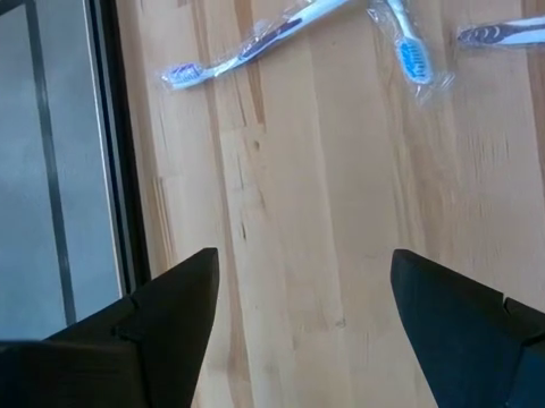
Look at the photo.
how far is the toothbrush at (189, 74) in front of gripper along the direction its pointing Approximately 0.23 meters.
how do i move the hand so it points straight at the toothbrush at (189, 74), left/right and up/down Left 0.09 meters; up 0.06 meters.
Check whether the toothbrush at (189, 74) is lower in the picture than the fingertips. No.
